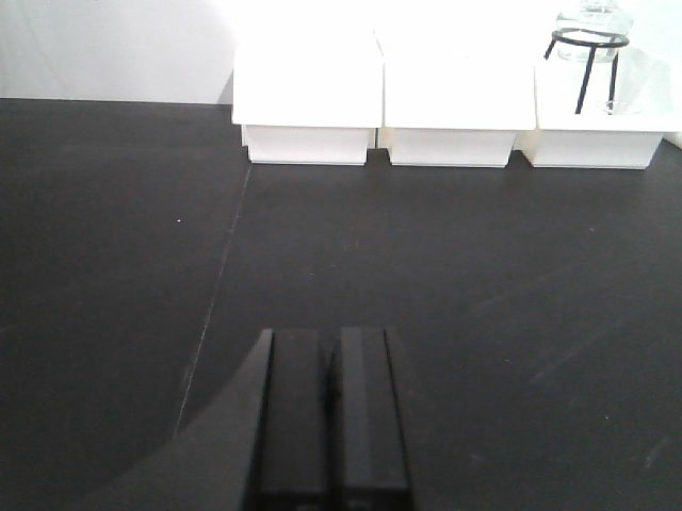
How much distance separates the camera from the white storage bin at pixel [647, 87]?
23.8 in
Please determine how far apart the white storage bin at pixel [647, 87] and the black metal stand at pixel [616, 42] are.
3.4 in
